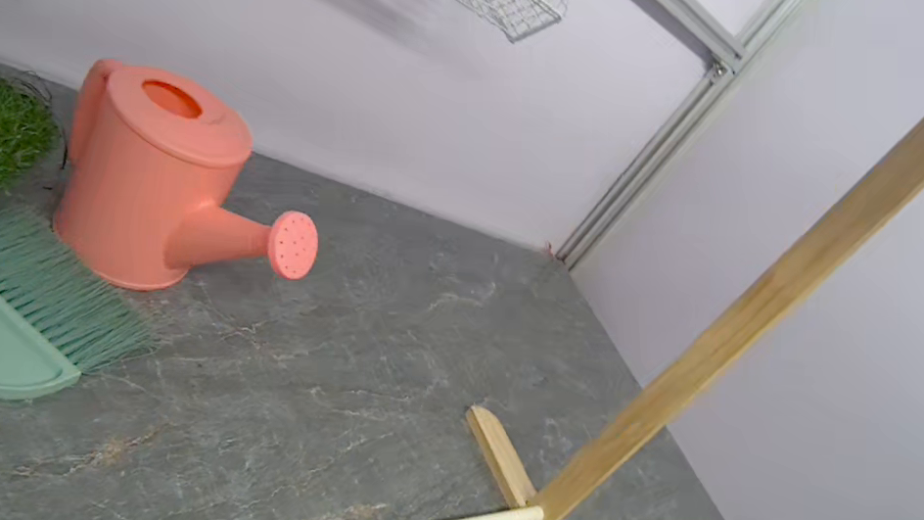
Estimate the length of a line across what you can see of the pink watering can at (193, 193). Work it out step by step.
True span ~ 12.8 cm
Opposite edges: (177, 280), (212, 95)
Apparent span = sqrt((212 - 177)**2 + (280 - 95)**2) = 188 px
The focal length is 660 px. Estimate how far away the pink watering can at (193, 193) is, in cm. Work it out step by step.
Distance = focal length * true span / apparent span = 660 * 12.8 / 188 = 44.9 cm
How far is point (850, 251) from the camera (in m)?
0.41
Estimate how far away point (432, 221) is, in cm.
85.5
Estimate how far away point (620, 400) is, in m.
0.85
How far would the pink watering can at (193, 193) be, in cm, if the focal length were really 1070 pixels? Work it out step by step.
Distance = focal length * true span / apparent span = 1070 * 12.8 / 188 = 72.9 cm
